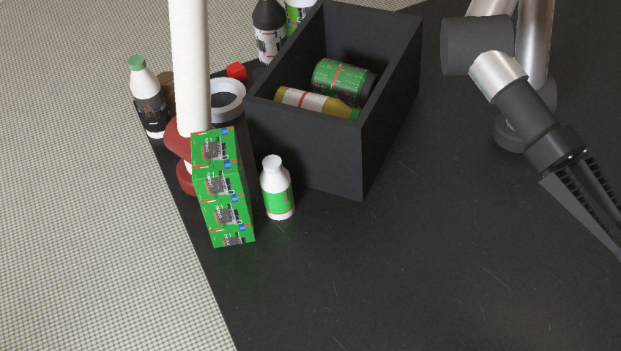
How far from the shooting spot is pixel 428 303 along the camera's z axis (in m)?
0.92

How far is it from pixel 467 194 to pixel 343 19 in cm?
39.4

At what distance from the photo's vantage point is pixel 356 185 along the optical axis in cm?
103.3

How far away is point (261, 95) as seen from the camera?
1030 millimetres

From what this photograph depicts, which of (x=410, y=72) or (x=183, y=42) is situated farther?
(x=410, y=72)

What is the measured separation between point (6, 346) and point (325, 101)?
3.967 ft

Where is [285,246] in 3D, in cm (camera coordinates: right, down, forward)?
(-4.0, 11.4, 101.1)

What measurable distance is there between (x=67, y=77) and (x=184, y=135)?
1.65 m

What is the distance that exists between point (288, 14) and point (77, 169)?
3.907ft

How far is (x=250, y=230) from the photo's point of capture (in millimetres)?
1000

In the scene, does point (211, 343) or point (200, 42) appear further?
point (211, 343)

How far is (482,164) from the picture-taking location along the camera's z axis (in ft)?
3.59

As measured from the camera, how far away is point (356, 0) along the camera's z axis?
2.66 meters

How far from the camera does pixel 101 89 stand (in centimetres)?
239.1

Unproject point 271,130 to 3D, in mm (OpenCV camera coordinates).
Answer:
(-63, -73, 1024)

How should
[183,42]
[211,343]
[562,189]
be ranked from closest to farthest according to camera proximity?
[562,189] → [183,42] → [211,343]

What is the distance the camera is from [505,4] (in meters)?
0.77
